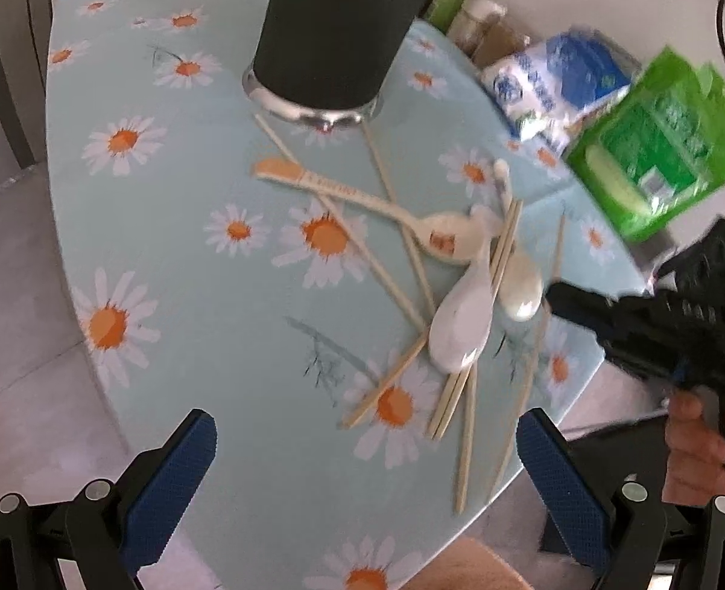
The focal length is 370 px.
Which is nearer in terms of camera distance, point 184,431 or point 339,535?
point 184,431

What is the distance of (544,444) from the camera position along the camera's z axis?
87 millimetres

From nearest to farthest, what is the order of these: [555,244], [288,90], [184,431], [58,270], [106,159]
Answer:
[184,431] → [106,159] → [288,90] → [555,244] → [58,270]

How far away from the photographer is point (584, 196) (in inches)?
14.20

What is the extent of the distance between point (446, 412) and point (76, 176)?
0.904ft

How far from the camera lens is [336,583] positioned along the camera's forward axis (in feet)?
0.467

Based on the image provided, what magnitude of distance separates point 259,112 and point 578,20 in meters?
0.408

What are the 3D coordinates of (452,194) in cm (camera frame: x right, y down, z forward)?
(7.0, -7.9, 27.7)

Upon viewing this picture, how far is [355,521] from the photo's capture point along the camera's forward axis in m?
0.160

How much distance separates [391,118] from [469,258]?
0.143 meters

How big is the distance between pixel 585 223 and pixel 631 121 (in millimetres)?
137

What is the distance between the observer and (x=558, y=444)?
0.083m

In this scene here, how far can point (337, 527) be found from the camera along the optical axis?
0.156 m

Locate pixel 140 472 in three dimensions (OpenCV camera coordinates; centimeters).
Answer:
(-5.3, 4.2, 7.0)

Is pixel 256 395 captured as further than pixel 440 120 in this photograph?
No

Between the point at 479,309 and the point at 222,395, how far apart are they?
0.485 ft

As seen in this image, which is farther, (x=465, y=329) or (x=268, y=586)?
(x=465, y=329)

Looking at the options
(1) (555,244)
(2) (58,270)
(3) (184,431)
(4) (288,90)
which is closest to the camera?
(3) (184,431)

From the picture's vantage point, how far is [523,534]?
3.551 ft

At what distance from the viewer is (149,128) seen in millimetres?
213

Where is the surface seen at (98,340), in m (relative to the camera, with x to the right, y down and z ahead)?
(-0.134, 0.022, 0.153)

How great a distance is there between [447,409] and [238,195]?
177mm

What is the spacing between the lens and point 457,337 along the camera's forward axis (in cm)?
20.2
